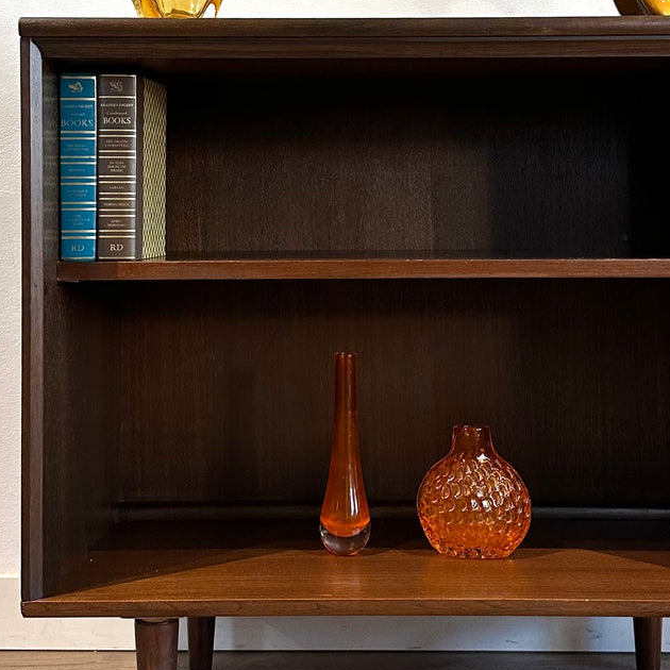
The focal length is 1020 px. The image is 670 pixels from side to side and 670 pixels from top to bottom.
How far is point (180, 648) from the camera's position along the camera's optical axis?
154 cm

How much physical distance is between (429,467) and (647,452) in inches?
11.8

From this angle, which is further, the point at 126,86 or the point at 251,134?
the point at 251,134

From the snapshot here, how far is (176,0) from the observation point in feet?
3.95

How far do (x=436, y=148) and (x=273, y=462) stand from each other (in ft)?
1.60

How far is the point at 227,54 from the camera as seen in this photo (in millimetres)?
1102

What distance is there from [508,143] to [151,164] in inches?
18.5

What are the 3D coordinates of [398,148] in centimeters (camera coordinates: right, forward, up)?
(9, 138, 25)

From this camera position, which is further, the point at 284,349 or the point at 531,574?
the point at 284,349

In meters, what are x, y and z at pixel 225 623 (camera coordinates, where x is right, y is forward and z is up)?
(-0.16, 1.53, -0.42)

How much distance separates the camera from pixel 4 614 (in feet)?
5.07

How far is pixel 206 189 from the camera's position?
4.59 feet

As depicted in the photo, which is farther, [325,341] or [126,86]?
[325,341]

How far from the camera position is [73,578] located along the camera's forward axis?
1192mm

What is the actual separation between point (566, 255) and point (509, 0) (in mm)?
378

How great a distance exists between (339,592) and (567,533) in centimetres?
36

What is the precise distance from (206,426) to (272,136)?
0.41 m

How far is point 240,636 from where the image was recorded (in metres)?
1.52

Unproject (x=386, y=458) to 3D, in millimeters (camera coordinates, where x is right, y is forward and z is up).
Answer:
(72, 1412, -171)

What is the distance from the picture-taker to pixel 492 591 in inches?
42.9

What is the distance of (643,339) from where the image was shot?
1356 millimetres
